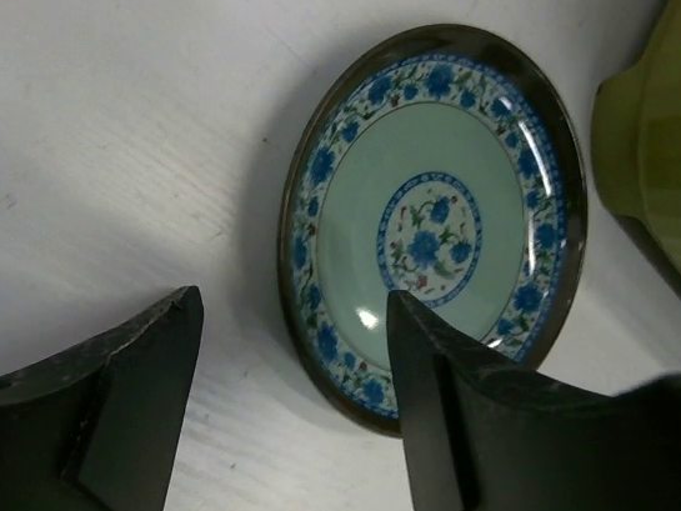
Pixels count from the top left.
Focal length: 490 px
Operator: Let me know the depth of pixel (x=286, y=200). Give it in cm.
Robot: 14.6 cm.
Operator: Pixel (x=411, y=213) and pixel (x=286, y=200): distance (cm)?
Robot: 5.9 cm.
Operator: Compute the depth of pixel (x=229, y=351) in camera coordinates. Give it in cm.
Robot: 15.8 cm.
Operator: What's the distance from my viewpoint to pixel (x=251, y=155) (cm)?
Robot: 15.4 cm.
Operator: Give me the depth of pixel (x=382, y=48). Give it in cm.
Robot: 15.5 cm.
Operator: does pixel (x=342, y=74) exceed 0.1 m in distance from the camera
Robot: Yes.
